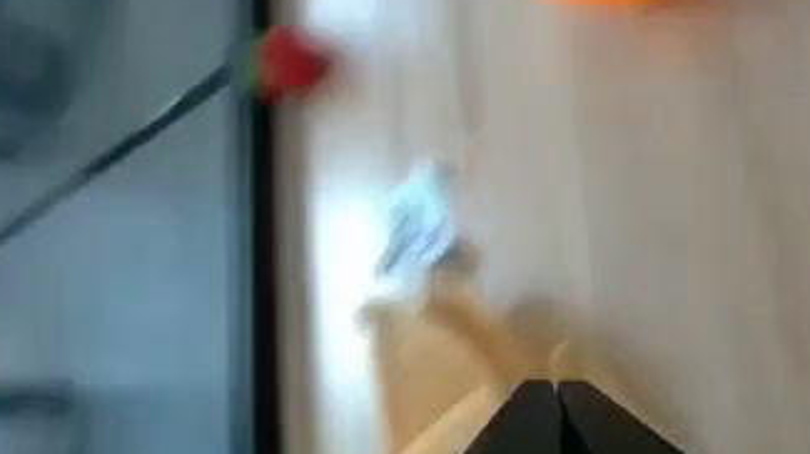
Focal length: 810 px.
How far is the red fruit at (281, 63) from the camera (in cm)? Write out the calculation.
Physical span ≈ 3.6 cm
Edge pixels: (255, 63), (330, 63)
Span in the image = 330 - 255 = 75 px
Depth = focal length × physical span / span in the image = 810 × 3.6 / 75 = 38.9 cm
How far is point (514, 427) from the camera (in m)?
0.088
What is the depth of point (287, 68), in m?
0.394
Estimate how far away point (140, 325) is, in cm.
233.0
